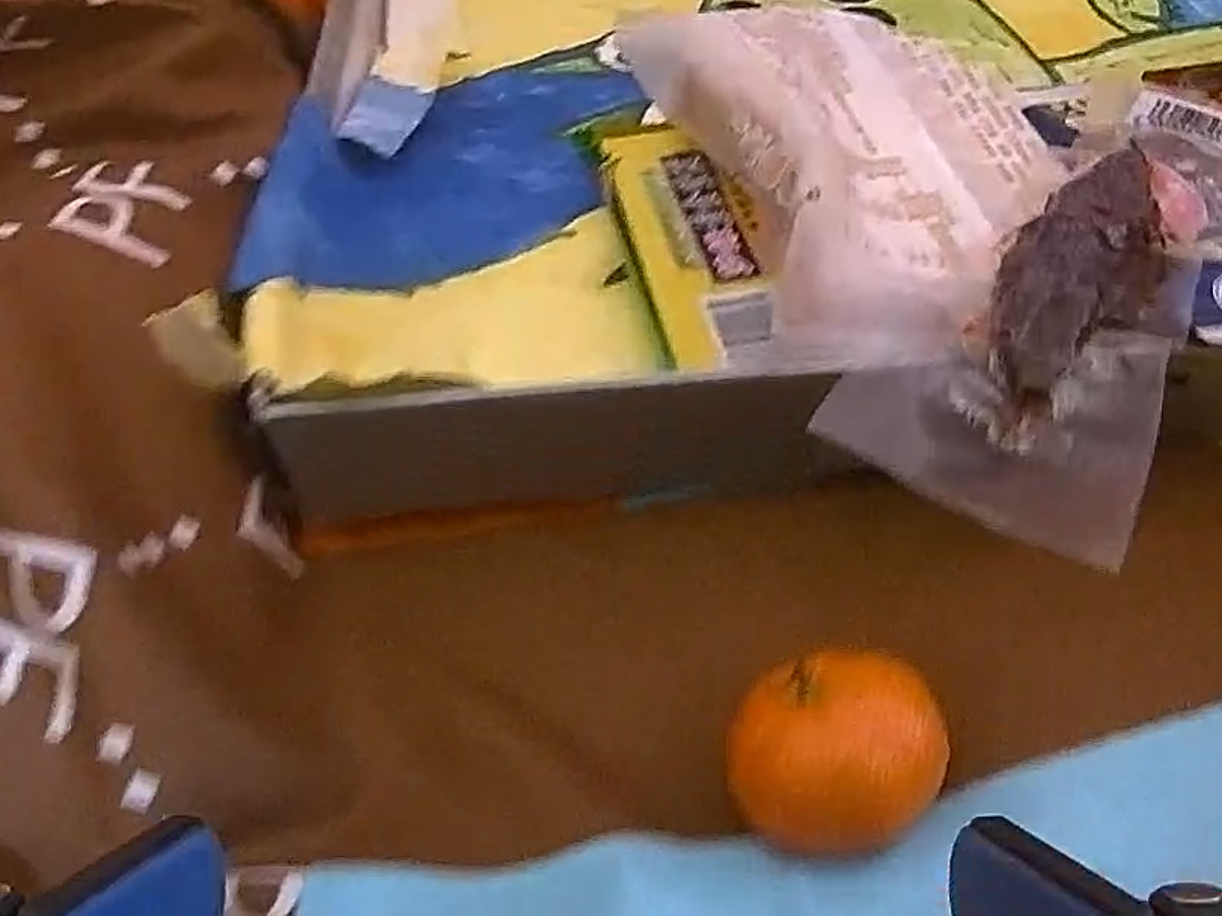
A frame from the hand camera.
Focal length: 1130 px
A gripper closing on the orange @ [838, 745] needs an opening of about 3.7 centimetres.
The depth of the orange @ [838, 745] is 17.4 centimetres.
